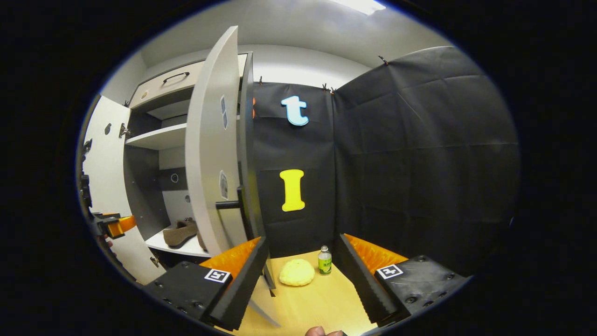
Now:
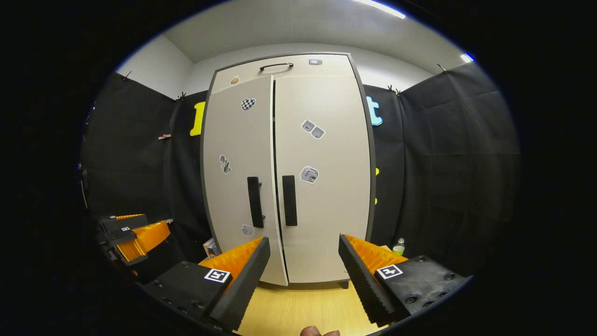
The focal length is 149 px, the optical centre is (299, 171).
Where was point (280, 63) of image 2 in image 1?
[179, 73]
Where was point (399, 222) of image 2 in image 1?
[336, 225]
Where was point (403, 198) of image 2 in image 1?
[336, 199]
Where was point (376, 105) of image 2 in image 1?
[303, 105]
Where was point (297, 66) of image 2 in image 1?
[192, 74]
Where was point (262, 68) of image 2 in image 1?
[165, 80]
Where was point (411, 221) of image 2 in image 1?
[348, 223]
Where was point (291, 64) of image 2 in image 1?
[187, 73]
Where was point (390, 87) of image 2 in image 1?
[324, 85]
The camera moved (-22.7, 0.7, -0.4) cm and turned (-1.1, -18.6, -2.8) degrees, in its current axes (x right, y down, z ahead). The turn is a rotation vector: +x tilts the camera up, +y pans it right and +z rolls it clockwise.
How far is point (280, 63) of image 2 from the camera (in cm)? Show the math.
In image 1: (179, 73)
Lens distortion: too large to triangulate
Depth by eye: about 37.3 cm
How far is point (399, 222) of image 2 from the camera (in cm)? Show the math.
In image 1: (336, 225)
Lens distortion: too large to triangulate
Depth by eye: about 100.8 cm
